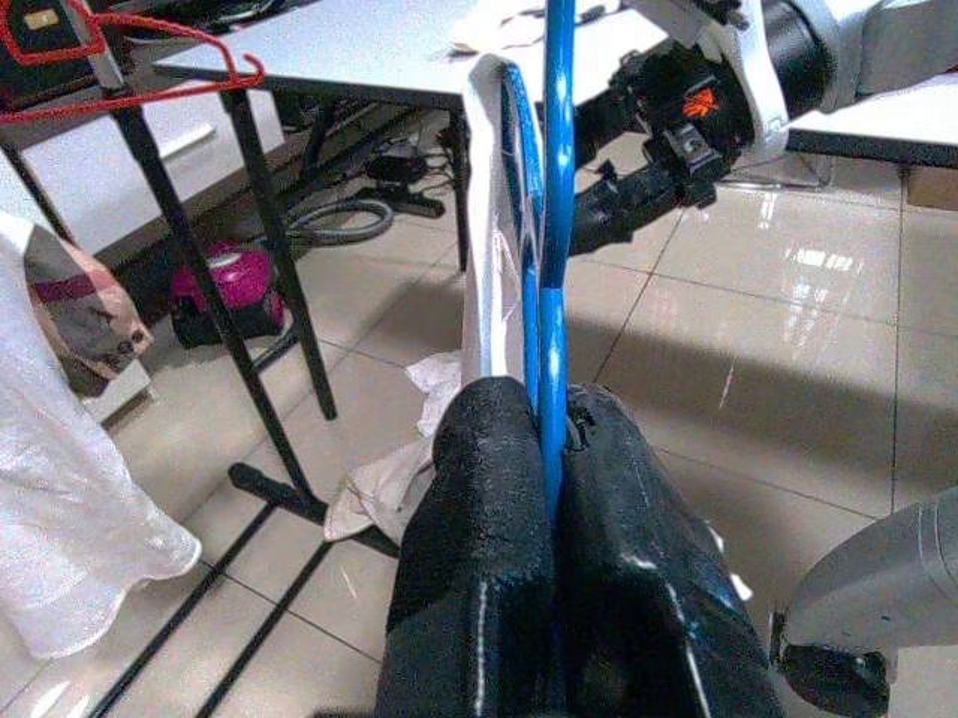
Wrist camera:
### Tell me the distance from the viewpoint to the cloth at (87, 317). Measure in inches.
The cloth at (87, 317) sits about 18.5 inches away.

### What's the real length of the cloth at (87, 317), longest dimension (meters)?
Around 0.124 meters, longest side.

